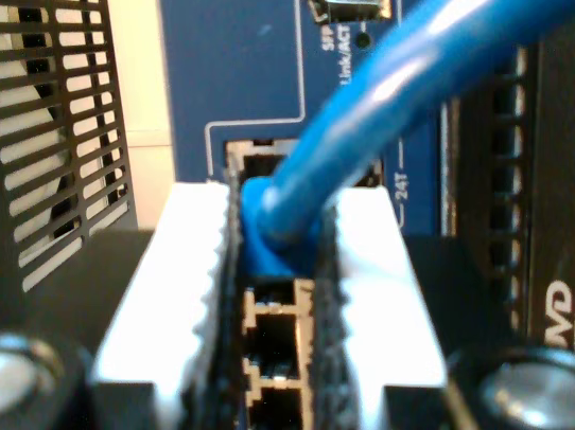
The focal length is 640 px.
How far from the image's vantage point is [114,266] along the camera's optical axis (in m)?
0.084

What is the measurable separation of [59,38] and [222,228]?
15.19 inches

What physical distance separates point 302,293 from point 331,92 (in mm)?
36

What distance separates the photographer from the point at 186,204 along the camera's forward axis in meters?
0.100

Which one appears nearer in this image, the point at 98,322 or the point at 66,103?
the point at 98,322

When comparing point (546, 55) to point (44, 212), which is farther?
point (44, 212)

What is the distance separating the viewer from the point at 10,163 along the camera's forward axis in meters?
0.364

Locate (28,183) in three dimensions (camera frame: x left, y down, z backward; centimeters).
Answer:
(15.2, -1.8, -38.5)

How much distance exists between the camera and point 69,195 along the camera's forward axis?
444mm

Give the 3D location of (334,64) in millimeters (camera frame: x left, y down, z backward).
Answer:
(-8, -25, -105)

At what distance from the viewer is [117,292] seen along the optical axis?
7.9cm

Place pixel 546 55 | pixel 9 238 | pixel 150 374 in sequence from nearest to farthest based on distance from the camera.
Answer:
pixel 150 374 → pixel 546 55 → pixel 9 238

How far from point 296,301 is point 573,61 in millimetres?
59

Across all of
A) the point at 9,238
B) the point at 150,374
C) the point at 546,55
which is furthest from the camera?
the point at 9,238

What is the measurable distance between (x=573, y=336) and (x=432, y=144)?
1.48 inches

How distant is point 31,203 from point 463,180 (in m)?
0.342

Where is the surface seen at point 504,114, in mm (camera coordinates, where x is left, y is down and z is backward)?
(-32, -15, -94)

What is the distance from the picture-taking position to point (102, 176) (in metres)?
0.510

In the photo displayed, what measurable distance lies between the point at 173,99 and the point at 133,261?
3.4 centimetres

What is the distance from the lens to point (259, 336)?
0.402ft

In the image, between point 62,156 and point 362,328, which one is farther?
point 62,156

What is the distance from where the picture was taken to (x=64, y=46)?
437 millimetres

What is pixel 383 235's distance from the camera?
9.2 centimetres
